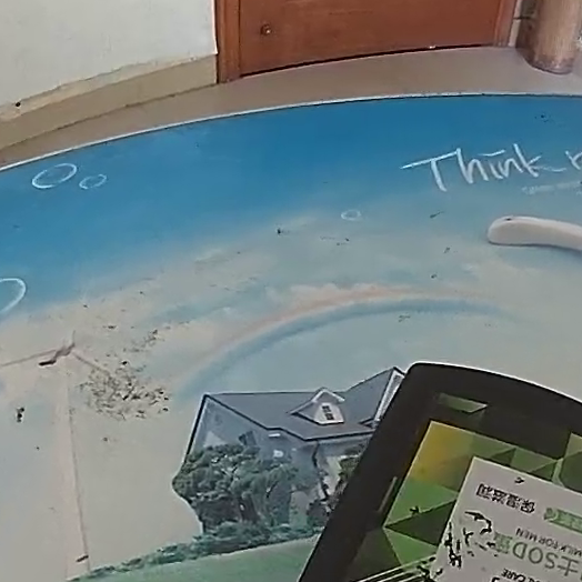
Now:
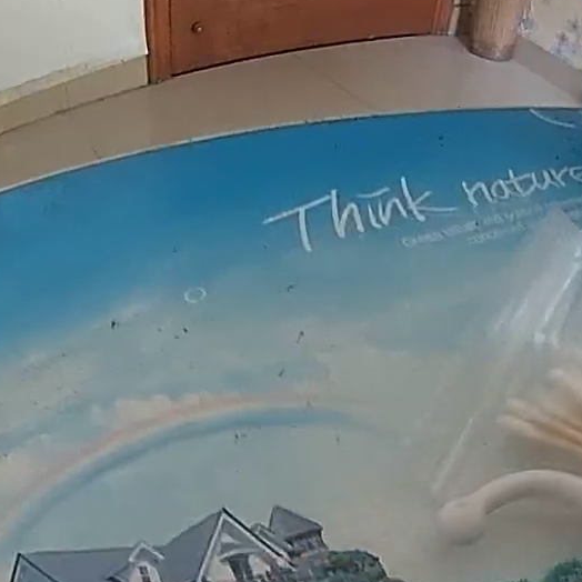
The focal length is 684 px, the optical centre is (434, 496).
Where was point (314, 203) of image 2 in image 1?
[443, 156]
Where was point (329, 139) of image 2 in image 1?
[448, 109]
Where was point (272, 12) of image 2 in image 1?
[340, 18]
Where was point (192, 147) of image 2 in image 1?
[327, 107]
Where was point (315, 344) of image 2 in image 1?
[460, 258]
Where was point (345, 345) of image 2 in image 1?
[486, 260]
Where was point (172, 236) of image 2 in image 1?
[323, 171]
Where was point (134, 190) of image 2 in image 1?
[281, 136]
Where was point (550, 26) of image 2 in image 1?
out of view
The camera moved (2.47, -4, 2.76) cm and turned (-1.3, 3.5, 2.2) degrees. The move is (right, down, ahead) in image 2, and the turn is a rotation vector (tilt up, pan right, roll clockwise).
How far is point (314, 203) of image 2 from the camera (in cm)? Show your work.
Match in image 1: (443, 156)
Lens distortion: too large to triangulate
Estimated depth: about 22.0 cm
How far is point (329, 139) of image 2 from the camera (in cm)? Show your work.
Match in image 1: (448, 109)
Lens distortion: too large to triangulate
Estimated depth: about 24.8 cm
